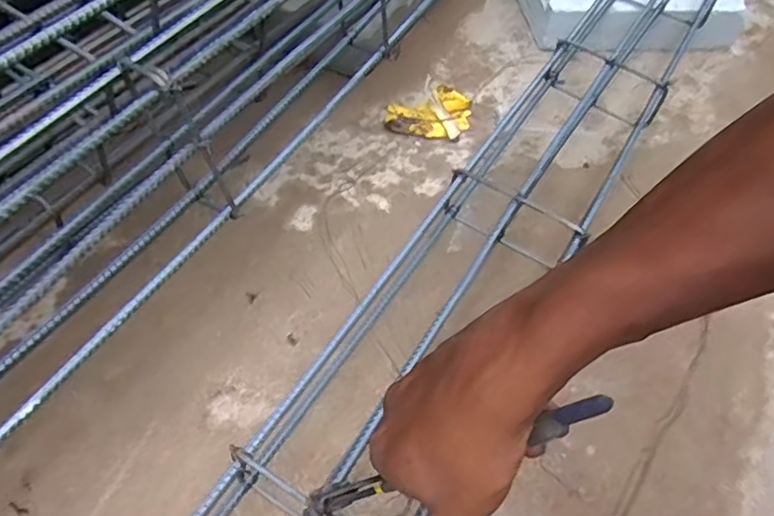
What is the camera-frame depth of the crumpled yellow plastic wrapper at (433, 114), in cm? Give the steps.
Opposite edges: (385, 108), (472, 108)
Actual span parallel to the image plane ≈ 12.4 cm
Span in pixels = 472 − 385 = 87 px
Focal length ≈ 620 px
Distance = focal length × actual span ÷ span in pixels = 620 × 12.4 ÷ 87 = 88.4 cm
